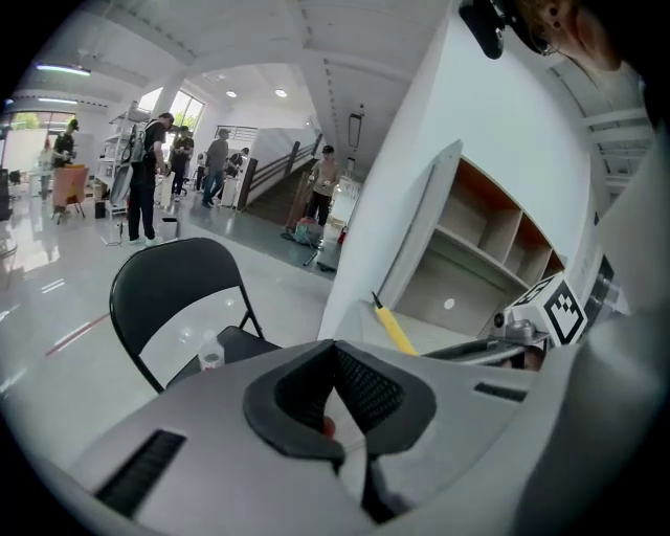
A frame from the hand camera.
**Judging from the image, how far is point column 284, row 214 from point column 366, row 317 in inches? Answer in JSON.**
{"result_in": 148.7}

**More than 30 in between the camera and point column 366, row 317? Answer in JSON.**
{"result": false}

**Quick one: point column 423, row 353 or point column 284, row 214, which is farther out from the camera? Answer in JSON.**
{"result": "point column 284, row 214"}

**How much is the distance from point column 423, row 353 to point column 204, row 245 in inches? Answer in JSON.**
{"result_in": 29.6}

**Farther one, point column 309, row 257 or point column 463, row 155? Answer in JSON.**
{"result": "point column 309, row 257"}

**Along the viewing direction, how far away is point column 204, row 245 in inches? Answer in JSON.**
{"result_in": 16.3}

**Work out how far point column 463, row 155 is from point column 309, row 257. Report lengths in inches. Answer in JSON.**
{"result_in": 81.3}

